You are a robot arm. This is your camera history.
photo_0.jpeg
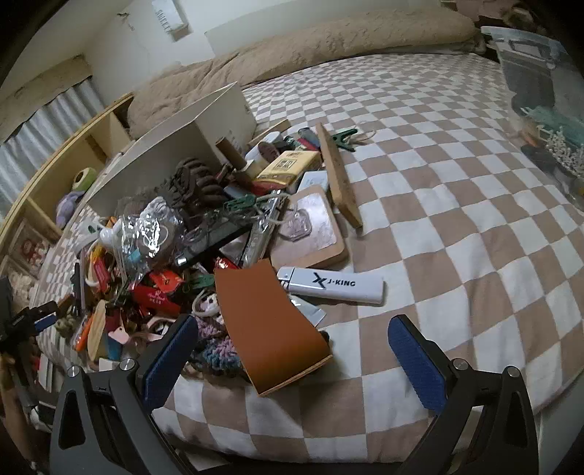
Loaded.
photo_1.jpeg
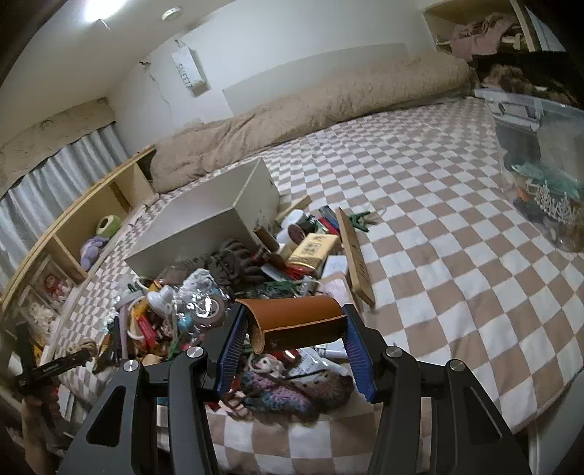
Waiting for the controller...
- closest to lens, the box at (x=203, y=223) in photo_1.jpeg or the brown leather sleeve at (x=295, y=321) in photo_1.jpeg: The brown leather sleeve
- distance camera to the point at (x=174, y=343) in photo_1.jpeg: 25.0 cm
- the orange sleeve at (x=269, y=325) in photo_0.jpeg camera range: 12.1 cm
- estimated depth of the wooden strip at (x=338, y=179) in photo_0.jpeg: 18.9 cm
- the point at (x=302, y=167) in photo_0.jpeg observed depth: 24.0 cm
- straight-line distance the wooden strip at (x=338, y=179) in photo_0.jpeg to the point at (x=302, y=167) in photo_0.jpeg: 6.6 cm
